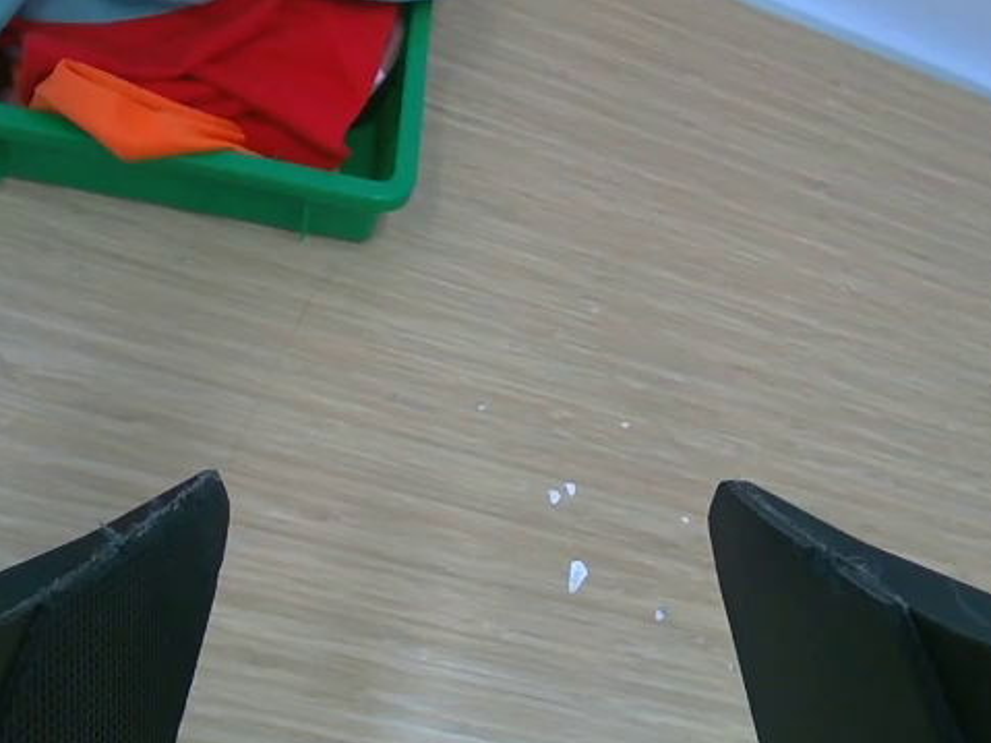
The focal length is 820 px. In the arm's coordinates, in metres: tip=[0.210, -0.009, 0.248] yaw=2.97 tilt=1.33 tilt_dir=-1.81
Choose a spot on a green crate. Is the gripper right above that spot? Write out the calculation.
Green crate: at (7, 141)
Spot straight below the gripper: (342, 669)
Gap right in the picture ~ -0.176 m
Gap up in the picture ~ 0.222 m
Picture right, in the arm's axes = (cos(yaw), sin(yaw)) = (cos(2.97), sin(2.97)) = (-0.985, 0.171)
Picture up, in the arm's axes = (-sin(yaw), cos(yaw)) = (-0.171, -0.985)
Move = gap right * picture right + gap up * picture up = -0.176 * (-0.985, 0.171) + 0.222 * (-0.171, -0.985) = (0.135, -0.249) m
New position = tip + move = (0.210, -0.009) + (0.135, -0.249) = (0.345, -0.258) m
Length of the move = sqrt(0.135**2 + (-0.249)**2) = 0.283 m
Lined up (within 0.02 m)? 0.283 >= 0.02, so no
